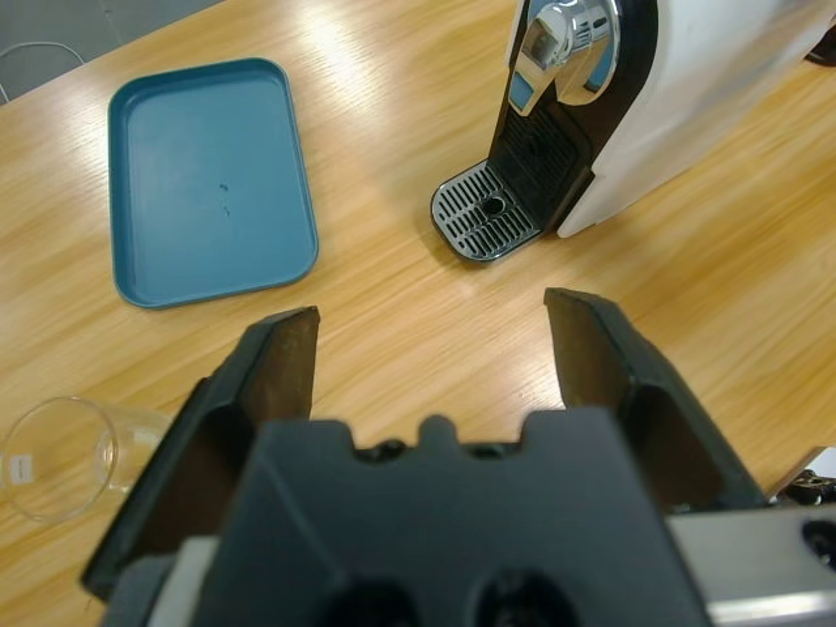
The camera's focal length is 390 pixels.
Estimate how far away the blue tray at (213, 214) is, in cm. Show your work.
True size ≈ 16.8 cm
Opposite edges: (111, 200), (302, 164)
Size in the image = √((302 − 111)² + (200 − 164)²) = 194 px
Depth = focal length × true size / size in the image = 390 × 16.8 / 194 = 33.8 cm
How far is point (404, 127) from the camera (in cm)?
37.1
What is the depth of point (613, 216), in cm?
36.0
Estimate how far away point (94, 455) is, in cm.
29.6
